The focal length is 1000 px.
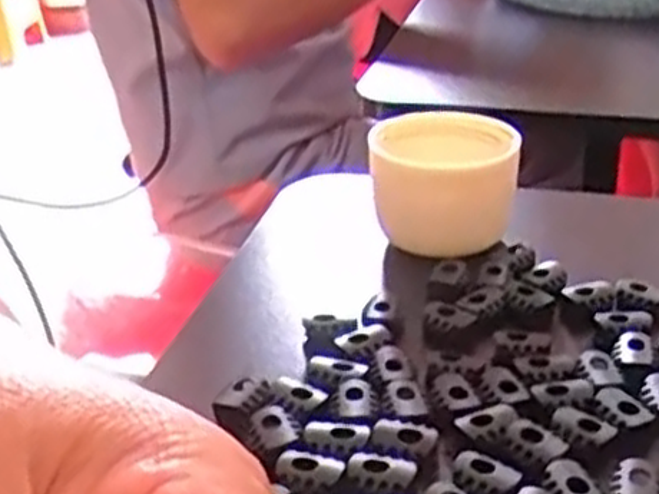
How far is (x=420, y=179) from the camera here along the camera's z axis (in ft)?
1.45

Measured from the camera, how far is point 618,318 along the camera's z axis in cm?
38.5

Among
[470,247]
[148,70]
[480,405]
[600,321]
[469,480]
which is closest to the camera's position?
[469,480]

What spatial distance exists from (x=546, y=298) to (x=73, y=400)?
27.9cm

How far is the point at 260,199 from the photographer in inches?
37.35

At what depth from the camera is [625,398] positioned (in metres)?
0.33

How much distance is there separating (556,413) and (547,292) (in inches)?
3.32

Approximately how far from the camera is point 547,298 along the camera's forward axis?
0.40 metres

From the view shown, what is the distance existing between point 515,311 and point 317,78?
0.73 meters

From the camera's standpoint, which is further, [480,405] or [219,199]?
[219,199]

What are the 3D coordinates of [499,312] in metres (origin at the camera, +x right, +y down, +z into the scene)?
(0.068, 0.026, 0.396)

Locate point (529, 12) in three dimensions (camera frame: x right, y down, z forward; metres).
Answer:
(0.183, -0.215, 0.922)

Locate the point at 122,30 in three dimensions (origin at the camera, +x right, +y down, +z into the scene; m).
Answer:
(-0.193, -0.202, 0.965)

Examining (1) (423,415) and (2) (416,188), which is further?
(2) (416,188)

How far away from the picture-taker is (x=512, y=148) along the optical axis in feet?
1.48

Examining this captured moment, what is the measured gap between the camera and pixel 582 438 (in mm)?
317

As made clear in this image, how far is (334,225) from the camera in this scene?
515 mm

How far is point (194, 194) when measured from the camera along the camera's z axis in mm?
975

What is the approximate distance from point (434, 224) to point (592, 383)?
123 mm

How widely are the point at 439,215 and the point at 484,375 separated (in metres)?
0.11

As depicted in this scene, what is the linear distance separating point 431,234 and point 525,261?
0.143 feet

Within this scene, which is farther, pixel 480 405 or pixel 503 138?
pixel 503 138

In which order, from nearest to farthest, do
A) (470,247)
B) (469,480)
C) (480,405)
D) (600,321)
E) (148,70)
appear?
(469,480), (480,405), (600,321), (470,247), (148,70)
